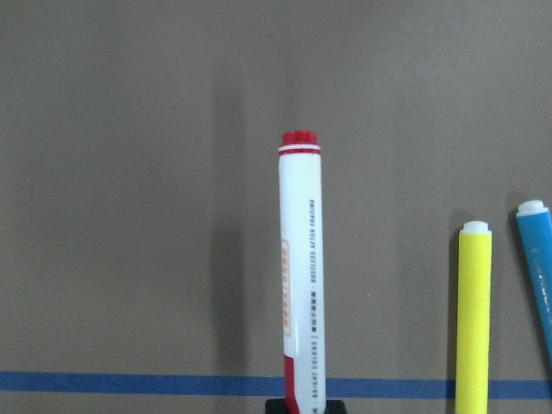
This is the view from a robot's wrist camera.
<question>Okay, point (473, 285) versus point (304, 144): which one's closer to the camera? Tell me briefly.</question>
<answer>Point (304, 144), it seems.</answer>
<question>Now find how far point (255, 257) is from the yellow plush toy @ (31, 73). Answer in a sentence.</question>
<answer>I don't see the yellow plush toy anywhere in the frame.</answer>
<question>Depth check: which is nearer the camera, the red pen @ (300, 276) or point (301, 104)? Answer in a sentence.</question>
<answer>The nearer one is the red pen @ (300, 276).</answer>
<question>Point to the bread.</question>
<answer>I can't tell, because I don't see any bread.</answer>
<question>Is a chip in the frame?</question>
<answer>No.</answer>
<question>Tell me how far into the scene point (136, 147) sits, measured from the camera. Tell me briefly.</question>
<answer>Maybe 0.213 m.</answer>
